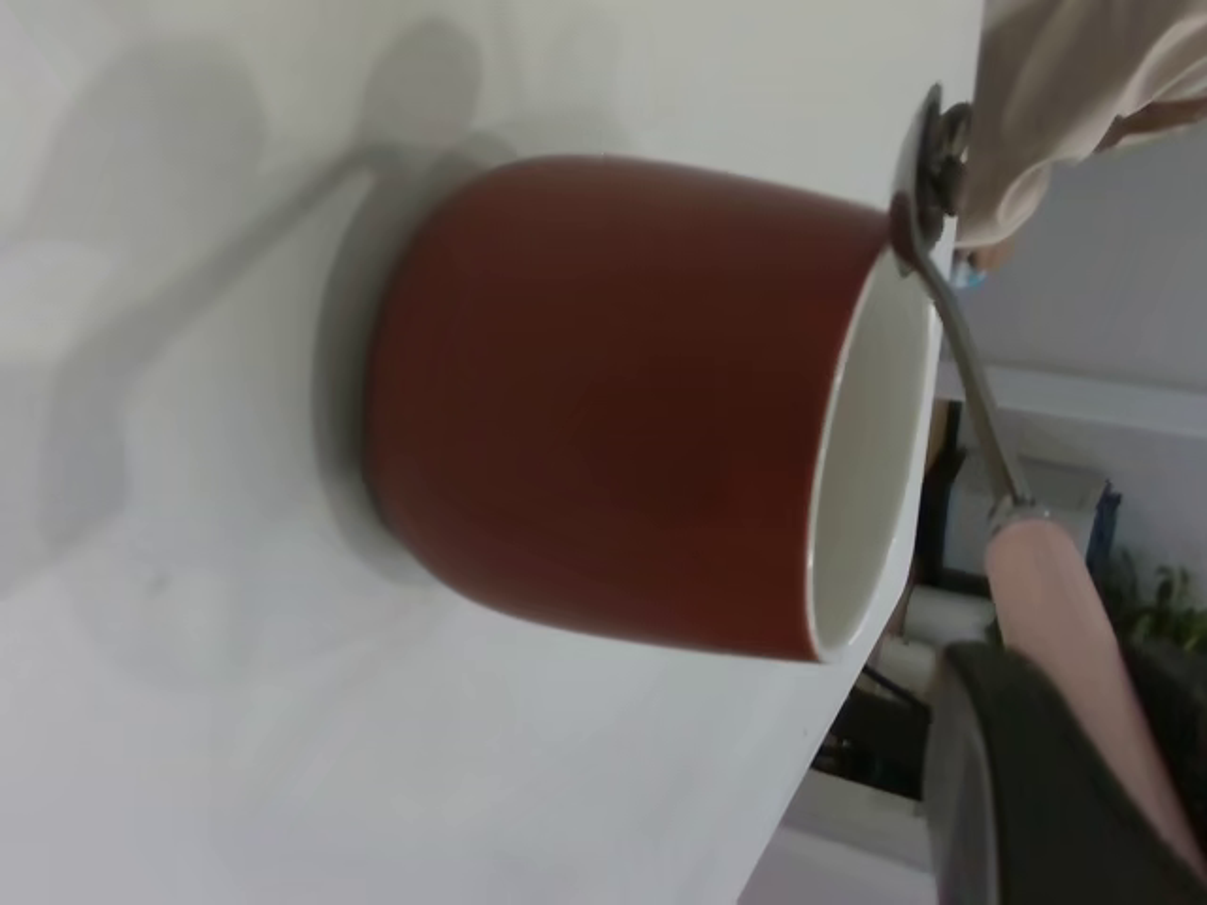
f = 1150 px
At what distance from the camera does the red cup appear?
About 18.5 cm

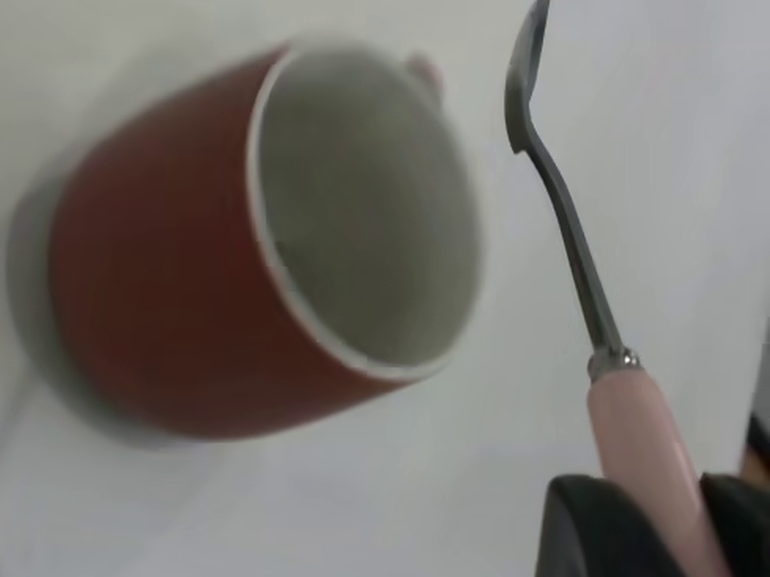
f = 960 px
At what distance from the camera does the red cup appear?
About 19.7 cm

